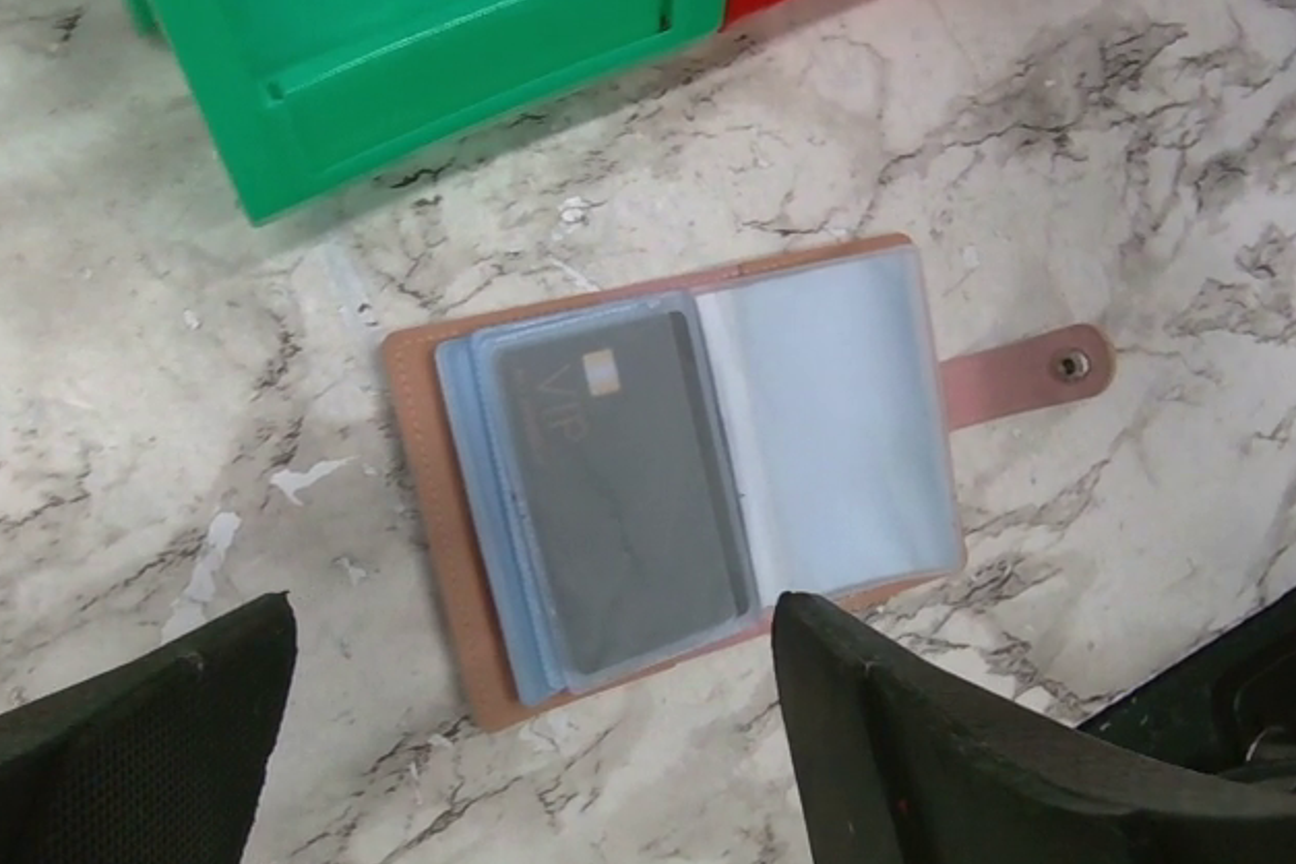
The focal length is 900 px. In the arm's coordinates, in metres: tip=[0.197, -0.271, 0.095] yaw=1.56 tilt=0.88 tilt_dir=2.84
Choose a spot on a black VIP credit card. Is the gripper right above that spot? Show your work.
Black VIP credit card: pixel (608, 397)
Spot straight below the gripper: (441, 562)
Error right in the picture ≈ 0.043 m
Error up in the picture ≈ 0.041 m
Picture right, in the arm's axes = (cos(yaw), sin(yaw)) = (cos(1.56), sin(1.56)) = (0.011, 1.000)
Picture up, in the arm's axes = (-sin(yaw), cos(yaw)) = (-1.000, 0.011)
Move = error right · picture right + error up · picture up = 0.043 · (0.011, 1.000) + 0.041 · (-1.000, 0.011) = (-0.041, 0.043) m
Goal = tip + move = (0.197, -0.271) + (-0.041, 0.043) = (0.156, -0.228) m
Distance to move = √((-0.041)² + 0.043²) = 0.059 m
Lined up (within 0.02 m)? 0.059 ≥ 0.02, so no
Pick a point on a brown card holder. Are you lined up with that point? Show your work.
Brown card holder: pixel (1046, 371)
Spot straight below the gripper: (441, 562)
Error right in the picture ≈ 0.195 m
Error up in the picture ≈ 0.054 m
Picture right, in the arm's axes = (cos(yaw), sin(yaw)) = (cos(1.56), sin(1.56)) = (0.011, 1.000)
Picture up, in the arm's axes = (-sin(yaw), cos(yaw)) = (-1.000, 0.011)
Move = error right · picture right + error up · picture up = 0.195 · (0.011, 1.000) + 0.054 · (-1.000, 0.011) = (-0.052, 0.196) m
Goal = tip + move = (0.197, -0.271) + (-0.052, 0.196) = (0.145, -0.075) m
Distance to move = √((-0.052)² + 0.196²) = 0.203 m
Lined up (within 0.02 m)? 0.203 ≥ 0.02, so no
